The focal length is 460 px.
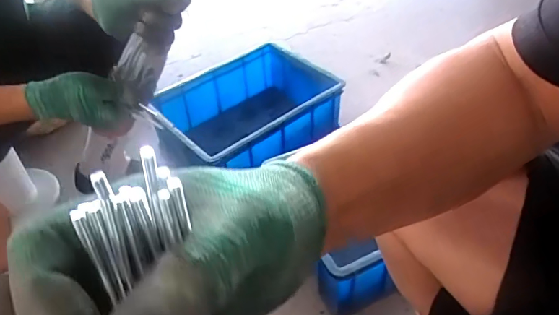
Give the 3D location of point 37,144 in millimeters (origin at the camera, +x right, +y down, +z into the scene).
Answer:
(-549, -29, 1039)

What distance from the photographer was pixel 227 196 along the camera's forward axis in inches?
7.17

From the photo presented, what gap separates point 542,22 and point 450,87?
7.1cm

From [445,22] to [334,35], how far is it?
0.60 meters

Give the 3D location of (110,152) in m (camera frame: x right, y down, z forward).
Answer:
(-0.373, -0.010, 1.006)

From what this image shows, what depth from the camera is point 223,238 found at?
16.2 cm

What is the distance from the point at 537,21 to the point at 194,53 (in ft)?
5.09

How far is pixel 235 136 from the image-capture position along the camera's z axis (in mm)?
1344

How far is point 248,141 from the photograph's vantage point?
0.97m

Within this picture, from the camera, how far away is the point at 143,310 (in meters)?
0.14

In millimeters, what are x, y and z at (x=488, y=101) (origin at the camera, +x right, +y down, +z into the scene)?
(144, -39, 315)

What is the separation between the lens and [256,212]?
175 millimetres

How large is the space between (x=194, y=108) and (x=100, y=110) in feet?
2.12

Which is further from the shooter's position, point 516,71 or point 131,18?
point 131,18

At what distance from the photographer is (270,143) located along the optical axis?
3.358 ft

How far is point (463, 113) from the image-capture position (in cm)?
30.8

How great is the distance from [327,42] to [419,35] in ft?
1.52

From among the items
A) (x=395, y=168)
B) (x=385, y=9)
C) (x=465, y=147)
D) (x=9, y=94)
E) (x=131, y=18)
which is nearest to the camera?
(x=395, y=168)

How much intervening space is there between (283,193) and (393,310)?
2.351 feet

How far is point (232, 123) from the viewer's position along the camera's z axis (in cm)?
132.0

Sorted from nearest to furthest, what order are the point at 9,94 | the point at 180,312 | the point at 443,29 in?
the point at 180,312, the point at 9,94, the point at 443,29

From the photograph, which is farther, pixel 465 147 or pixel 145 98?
pixel 145 98

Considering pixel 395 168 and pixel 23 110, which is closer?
pixel 395 168
